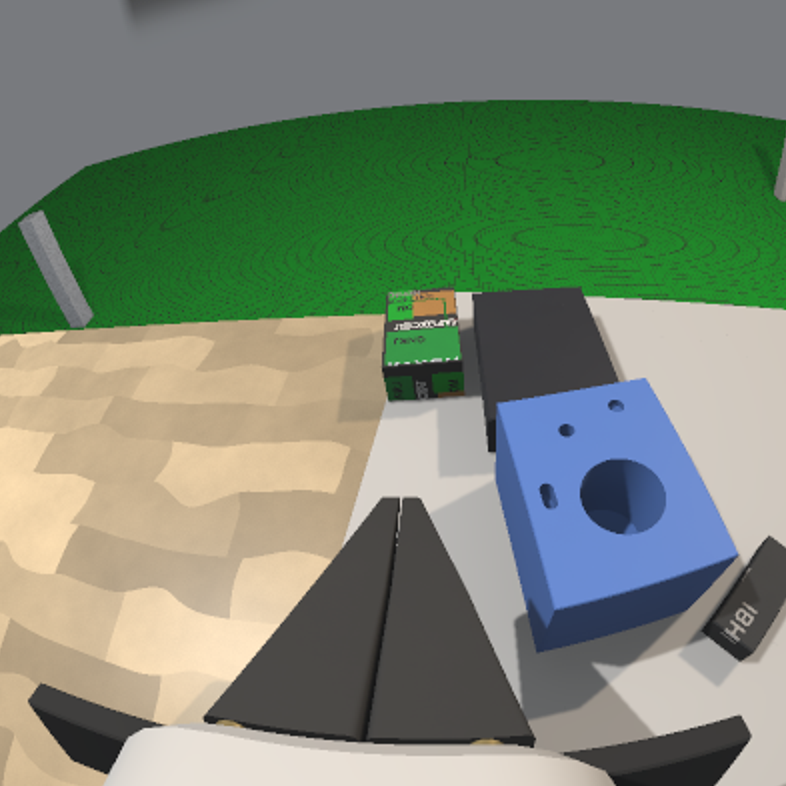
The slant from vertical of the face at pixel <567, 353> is 90°.
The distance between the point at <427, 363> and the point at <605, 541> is 14.8 centimetres.
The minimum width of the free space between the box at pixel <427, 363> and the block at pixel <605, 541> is 6.2 centimetres.
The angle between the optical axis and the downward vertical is 45°.
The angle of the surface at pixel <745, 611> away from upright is 90°.
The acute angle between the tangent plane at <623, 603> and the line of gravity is 0°.
